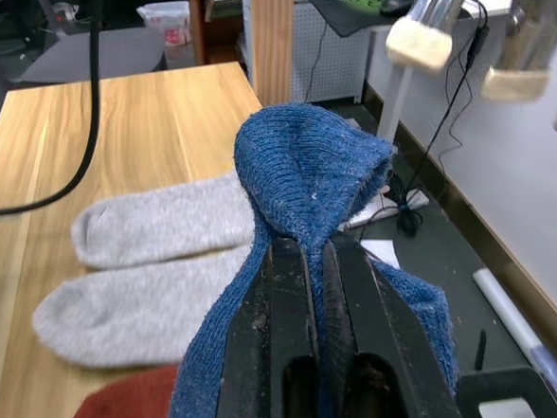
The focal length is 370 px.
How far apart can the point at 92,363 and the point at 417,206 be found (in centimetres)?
116.2

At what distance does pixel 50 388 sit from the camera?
0.22 meters

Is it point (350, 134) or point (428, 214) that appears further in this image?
point (428, 214)

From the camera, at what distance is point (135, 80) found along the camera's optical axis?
1.544 feet

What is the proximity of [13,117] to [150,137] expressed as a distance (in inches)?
6.73

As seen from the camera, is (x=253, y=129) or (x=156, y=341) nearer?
(x=253, y=129)

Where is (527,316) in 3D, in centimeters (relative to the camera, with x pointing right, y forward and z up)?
(66.3, 98.0, -28.5)

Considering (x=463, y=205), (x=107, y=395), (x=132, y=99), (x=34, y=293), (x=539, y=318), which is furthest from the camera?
(x=463, y=205)

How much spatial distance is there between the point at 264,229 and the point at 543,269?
1033mm

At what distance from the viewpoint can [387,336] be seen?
0.06 m

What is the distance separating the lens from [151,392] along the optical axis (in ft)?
0.67

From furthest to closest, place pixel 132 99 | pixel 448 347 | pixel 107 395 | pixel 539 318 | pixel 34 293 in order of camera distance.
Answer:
pixel 539 318 → pixel 132 99 → pixel 34 293 → pixel 107 395 → pixel 448 347

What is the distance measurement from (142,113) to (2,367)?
0.28 metres

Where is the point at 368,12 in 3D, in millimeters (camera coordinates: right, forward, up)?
(189, 763, 413)

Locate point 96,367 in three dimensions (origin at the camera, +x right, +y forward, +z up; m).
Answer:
(-0.111, 0.224, -0.096)

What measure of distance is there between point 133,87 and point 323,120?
0.41m

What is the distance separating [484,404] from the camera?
790 millimetres

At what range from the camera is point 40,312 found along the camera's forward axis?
23.0 cm

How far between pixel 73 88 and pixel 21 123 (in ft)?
0.27

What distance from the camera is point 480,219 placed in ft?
3.51

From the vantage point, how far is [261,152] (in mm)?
115

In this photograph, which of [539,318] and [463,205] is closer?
[539,318]

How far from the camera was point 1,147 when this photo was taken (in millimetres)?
376
